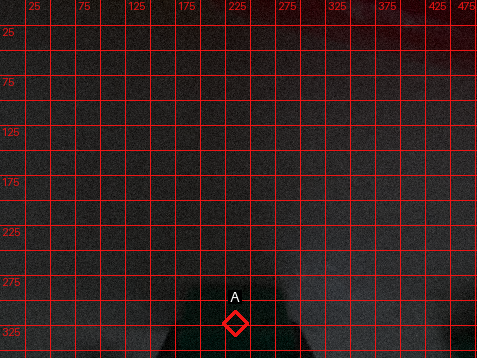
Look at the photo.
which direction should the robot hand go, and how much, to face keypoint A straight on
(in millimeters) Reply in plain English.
Centering the claw on keypoint A means moving it 2 mm right and 16 mm up.
